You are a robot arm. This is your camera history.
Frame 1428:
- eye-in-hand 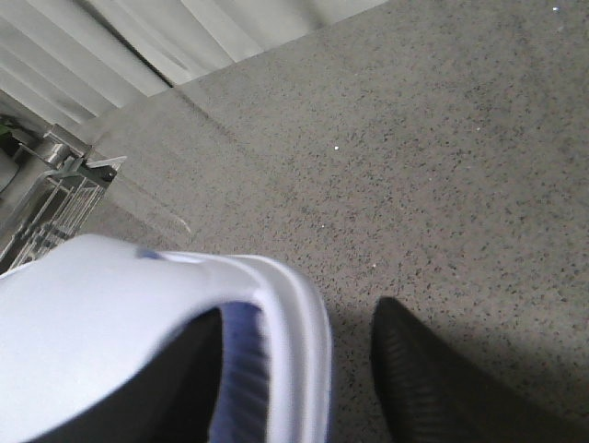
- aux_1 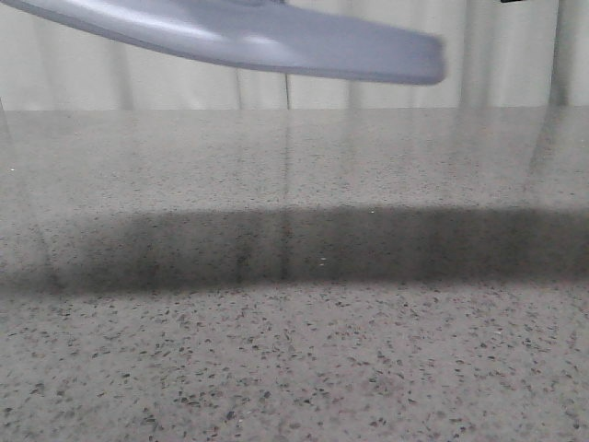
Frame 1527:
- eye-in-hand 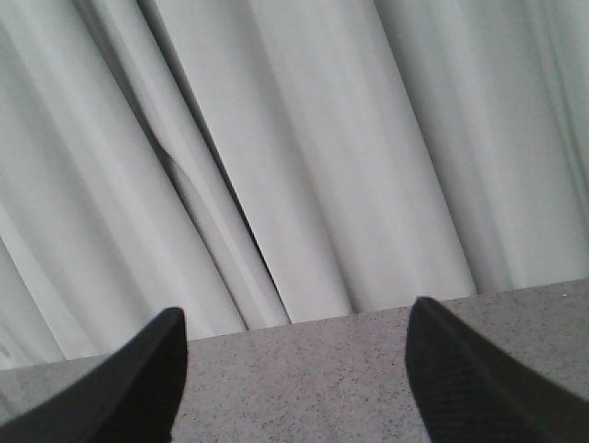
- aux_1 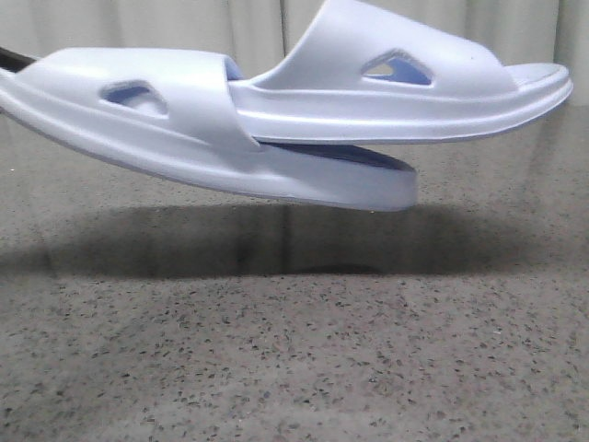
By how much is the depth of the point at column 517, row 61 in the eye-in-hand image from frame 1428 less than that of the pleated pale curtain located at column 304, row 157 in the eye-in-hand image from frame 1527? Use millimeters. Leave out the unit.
229
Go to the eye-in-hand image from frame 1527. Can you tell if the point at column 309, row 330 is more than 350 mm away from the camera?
Yes
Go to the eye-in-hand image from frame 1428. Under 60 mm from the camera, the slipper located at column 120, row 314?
No
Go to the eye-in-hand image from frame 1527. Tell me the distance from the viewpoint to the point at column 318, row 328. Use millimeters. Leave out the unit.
633
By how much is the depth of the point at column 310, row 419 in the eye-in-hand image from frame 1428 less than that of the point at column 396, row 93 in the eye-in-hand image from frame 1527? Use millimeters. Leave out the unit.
405
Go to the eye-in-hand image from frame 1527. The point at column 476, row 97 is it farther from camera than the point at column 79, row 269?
No
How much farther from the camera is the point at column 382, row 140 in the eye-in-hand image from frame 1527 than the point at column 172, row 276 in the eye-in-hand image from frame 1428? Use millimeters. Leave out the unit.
408
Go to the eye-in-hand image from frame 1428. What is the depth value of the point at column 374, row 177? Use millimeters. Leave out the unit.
387
